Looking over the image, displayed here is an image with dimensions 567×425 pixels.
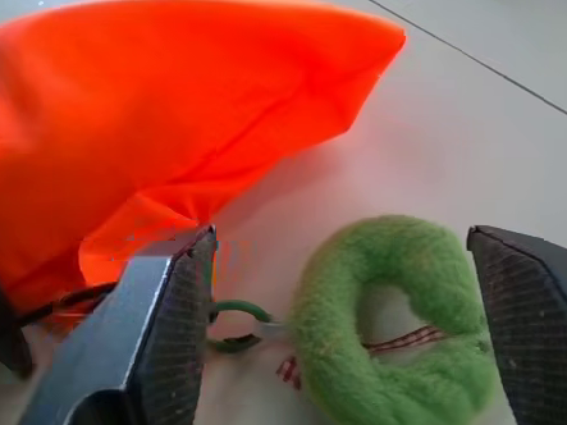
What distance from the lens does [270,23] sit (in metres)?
0.159

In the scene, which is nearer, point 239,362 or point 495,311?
point 495,311

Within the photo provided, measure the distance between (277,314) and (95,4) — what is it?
0.108 m

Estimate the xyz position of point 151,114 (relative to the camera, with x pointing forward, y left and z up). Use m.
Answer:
(0.151, 0.039, 0.029)

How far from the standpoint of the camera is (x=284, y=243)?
17.8cm

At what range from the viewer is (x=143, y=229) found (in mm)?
147

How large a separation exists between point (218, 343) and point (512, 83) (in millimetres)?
200

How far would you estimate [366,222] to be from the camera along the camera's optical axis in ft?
0.518

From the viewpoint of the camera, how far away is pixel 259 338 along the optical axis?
15.4 centimetres

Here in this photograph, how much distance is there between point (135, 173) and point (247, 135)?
0.128 ft

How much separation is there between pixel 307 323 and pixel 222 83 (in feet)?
0.260

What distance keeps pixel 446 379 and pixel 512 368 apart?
0.048m

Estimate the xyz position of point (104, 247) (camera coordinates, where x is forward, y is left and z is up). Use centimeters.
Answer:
(14.4, 5.1, -1.0)

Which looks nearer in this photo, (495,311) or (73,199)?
(495,311)

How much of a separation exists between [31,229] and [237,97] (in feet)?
0.239

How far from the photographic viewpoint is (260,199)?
0.192 metres

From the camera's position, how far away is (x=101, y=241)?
14.4cm

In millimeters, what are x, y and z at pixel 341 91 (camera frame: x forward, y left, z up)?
(180, -20, 43)

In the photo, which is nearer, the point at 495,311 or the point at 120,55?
the point at 495,311

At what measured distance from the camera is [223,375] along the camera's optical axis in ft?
0.477

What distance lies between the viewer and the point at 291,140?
6.93 inches
